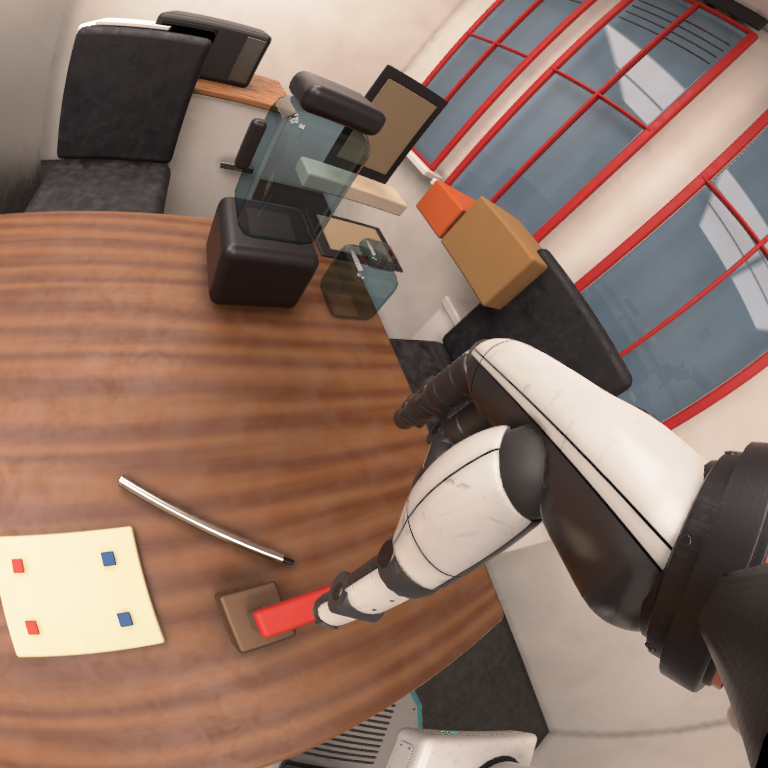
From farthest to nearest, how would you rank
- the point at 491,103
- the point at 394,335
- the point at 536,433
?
the point at 394,335 > the point at 491,103 > the point at 536,433

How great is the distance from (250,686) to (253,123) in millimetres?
691

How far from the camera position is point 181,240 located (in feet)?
1.765

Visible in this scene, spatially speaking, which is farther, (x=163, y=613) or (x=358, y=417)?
(x=358, y=417)

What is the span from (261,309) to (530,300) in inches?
30.38

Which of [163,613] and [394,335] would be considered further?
[394,335]

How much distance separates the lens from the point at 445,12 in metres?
1.275

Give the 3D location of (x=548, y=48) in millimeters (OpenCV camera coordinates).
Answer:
(817, -1666, 943)

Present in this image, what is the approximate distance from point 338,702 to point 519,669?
5.351 feet

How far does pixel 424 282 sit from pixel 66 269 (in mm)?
1606

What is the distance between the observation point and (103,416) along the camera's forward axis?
0.329 meters

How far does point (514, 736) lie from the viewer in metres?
0.329

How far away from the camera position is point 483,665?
1168mm

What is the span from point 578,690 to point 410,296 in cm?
233.0

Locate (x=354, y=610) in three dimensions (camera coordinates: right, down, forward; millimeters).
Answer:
(-14, 111, 141)

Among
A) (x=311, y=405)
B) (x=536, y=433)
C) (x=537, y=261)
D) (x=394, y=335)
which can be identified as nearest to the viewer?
(x=536, y=433)

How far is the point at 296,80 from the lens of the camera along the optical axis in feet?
1.008

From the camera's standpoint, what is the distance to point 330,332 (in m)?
0.635

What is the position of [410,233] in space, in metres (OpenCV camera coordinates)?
(0.151, -0.856, 1.800)

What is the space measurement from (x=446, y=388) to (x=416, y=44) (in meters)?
2.701

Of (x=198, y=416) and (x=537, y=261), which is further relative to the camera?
(x=537, y=261)

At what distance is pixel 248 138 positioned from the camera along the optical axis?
1.117 ft

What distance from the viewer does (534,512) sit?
0.092 meters
